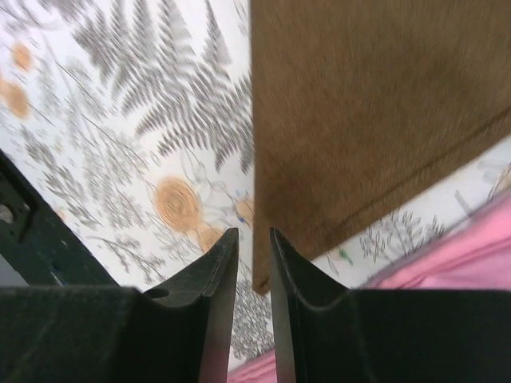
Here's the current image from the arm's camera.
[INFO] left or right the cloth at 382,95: right
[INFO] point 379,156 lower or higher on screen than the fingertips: higher
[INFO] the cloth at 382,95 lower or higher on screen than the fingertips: higher
